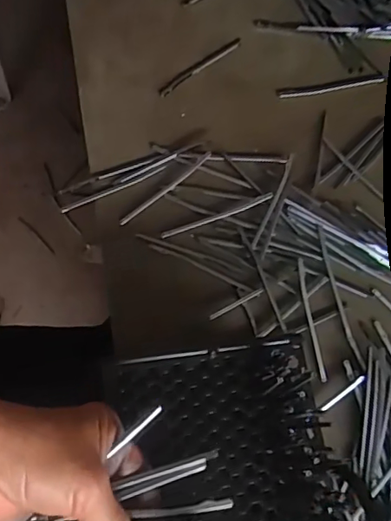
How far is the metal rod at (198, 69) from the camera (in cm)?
52.8
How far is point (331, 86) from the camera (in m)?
0.529
